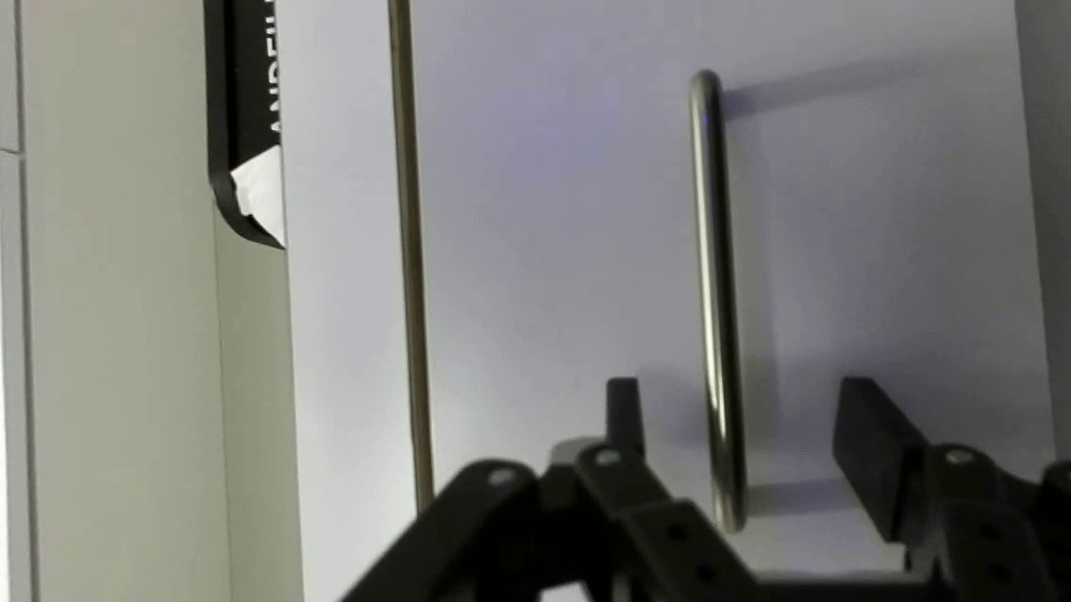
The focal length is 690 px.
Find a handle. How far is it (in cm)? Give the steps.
Pixel: (723, 385)
Edges: (704, 71), (732, 532)
Apparent size = √((732 − 704)² + (532 − 71)²) = 462 px
Actual size ≈ 10.8 cm
Distance from the camera = focal length × actual size / apparent size = 690 × 10.8 / 462 = 16.1 cm
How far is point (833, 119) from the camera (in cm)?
16.2
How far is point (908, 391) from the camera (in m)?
0.156
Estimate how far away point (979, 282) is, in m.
0.153
